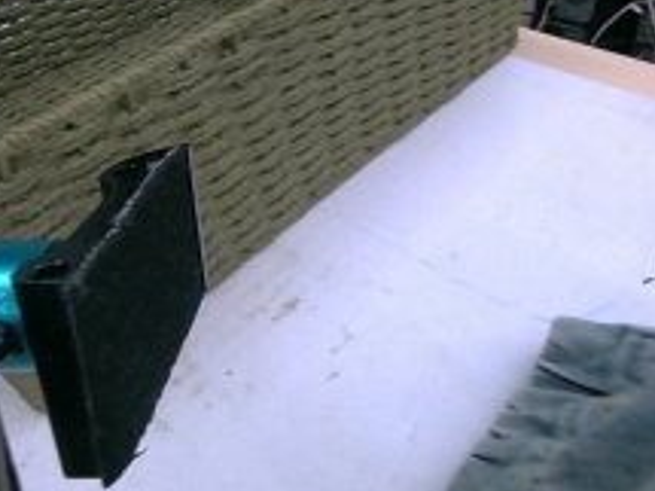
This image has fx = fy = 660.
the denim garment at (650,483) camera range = 15 cm.
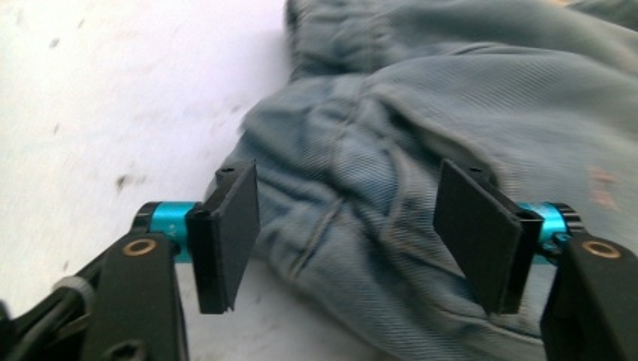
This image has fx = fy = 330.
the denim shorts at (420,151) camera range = 14 cm.
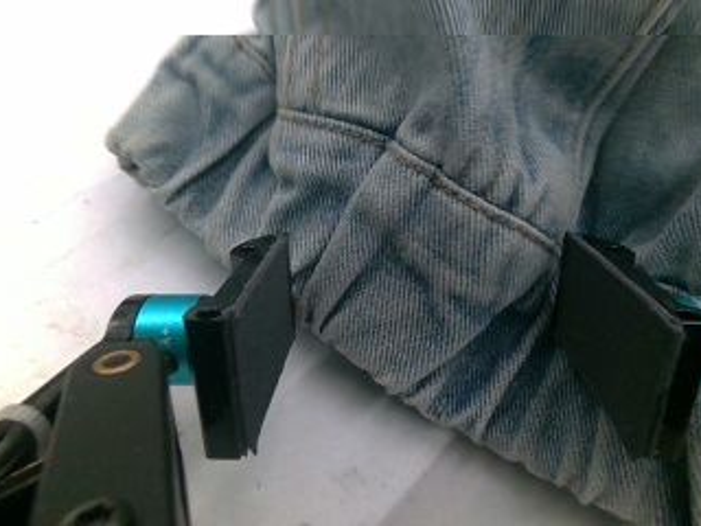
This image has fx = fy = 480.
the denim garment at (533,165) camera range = 9 cm.
